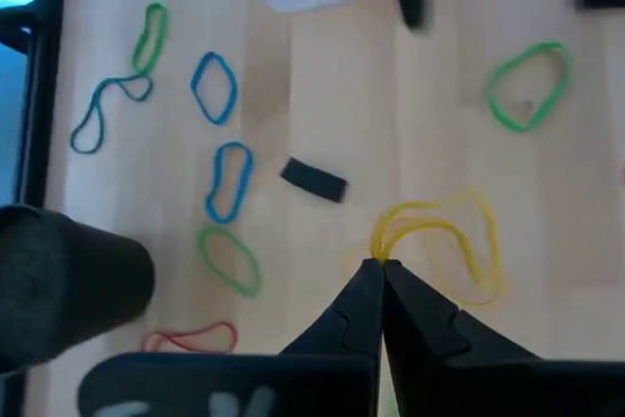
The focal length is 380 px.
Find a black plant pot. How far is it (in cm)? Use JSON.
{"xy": [61, 273], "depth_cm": 25.8}
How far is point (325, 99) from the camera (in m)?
0.31
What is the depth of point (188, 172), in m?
0.35
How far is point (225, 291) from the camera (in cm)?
32.0
